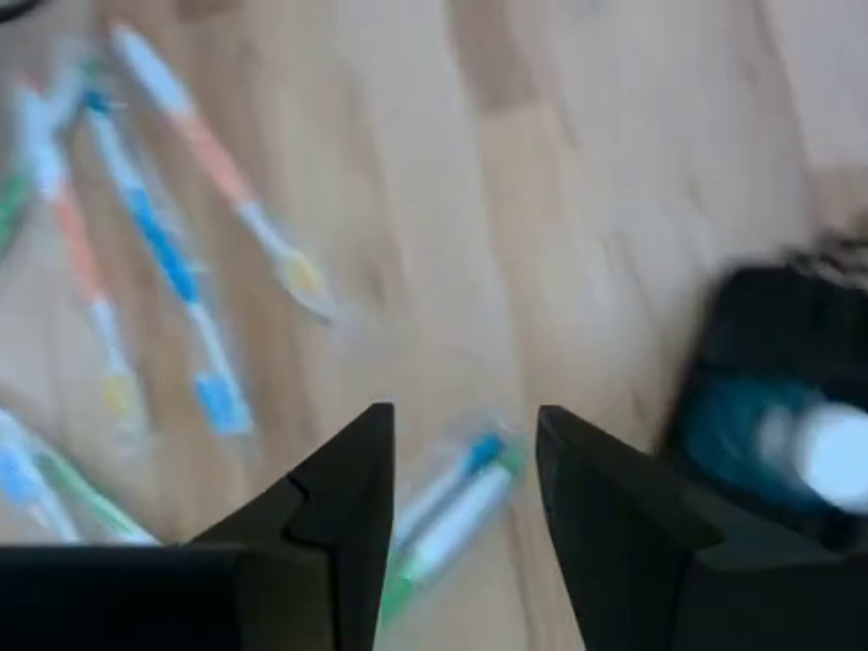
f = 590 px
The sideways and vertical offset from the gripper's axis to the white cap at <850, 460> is 95 mm right and 23 mm down.
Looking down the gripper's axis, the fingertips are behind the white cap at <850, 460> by 24 mm.
